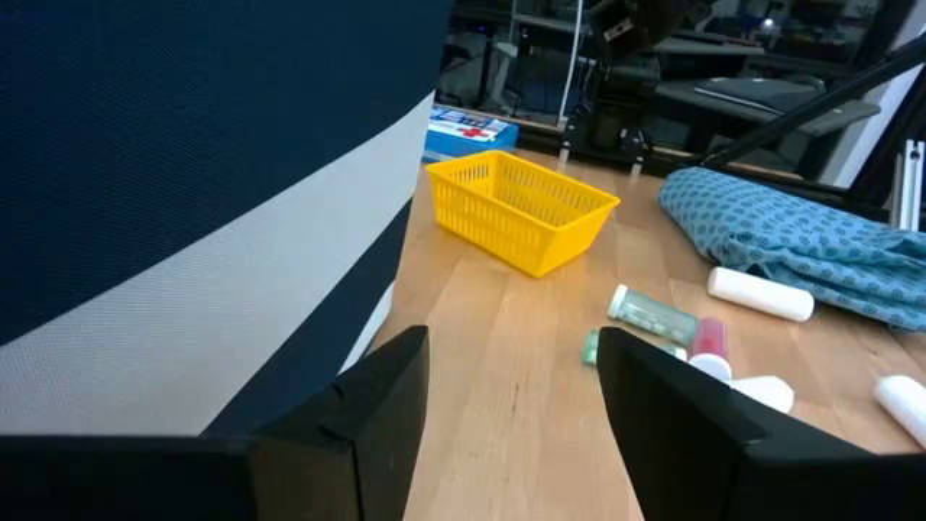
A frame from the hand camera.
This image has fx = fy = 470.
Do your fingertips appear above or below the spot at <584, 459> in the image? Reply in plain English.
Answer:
In the image, the fingertips are above the spot at <584, 459>.
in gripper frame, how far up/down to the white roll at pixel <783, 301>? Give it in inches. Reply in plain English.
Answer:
The up/down offset of the white roll at pixel <783, 301> from the tool axis, in the gripper's own frame, is 4.6 in down.
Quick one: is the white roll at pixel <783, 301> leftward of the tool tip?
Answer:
No
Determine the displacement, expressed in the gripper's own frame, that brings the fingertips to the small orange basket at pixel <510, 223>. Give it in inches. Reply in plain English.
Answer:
The hand-frame displacement from the fingertips to the small orange basket at pixel <510, 223> is 1.1 in right, 2.0 in down and 12.1 in forward.
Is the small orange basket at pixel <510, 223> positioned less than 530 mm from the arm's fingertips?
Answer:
Yes
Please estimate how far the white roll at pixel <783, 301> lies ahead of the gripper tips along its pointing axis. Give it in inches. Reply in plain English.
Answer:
The remaining forward travel before the fingers are even with the white roll at pixel <783, 301> is 11.1 in.
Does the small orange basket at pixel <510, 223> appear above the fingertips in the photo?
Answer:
Yes.
